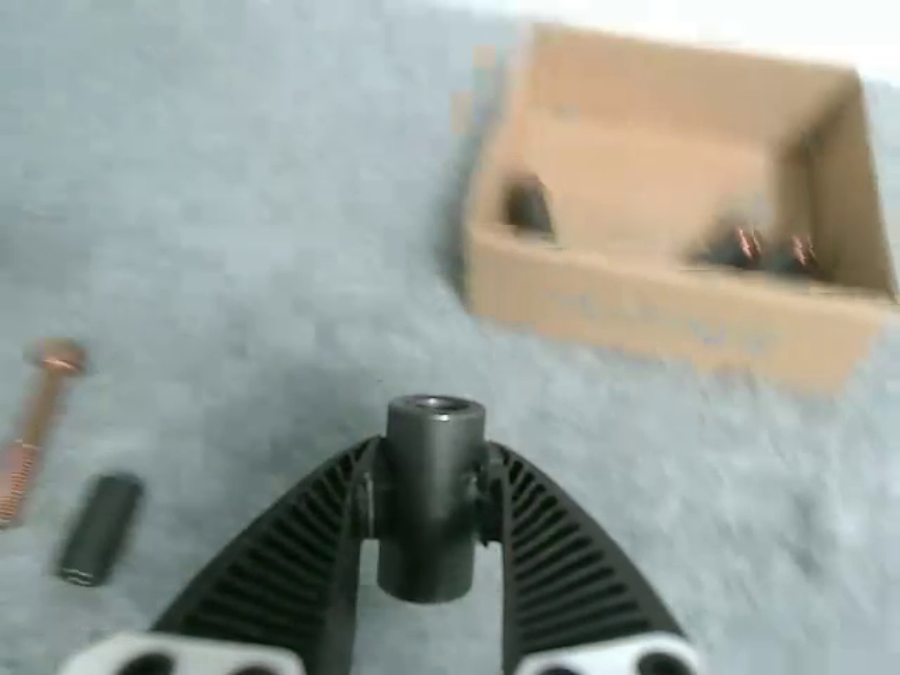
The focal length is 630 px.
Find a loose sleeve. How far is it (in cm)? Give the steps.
Pixel: (100, 526)
Edges: (76, 518), (125, 539)
Span in pixels = √((125 - 76)² + (539 - 518)²) = 53 px
Real span ≈ 1.7 cm
Distance = focal length × real span / span in pixels = 630 × 1.7 / 53 = 20.2 cm
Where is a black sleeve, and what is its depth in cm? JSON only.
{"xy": [429, 433], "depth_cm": 11.0}
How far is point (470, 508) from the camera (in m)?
0.114
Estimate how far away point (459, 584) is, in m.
0.116
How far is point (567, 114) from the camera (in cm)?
34.2
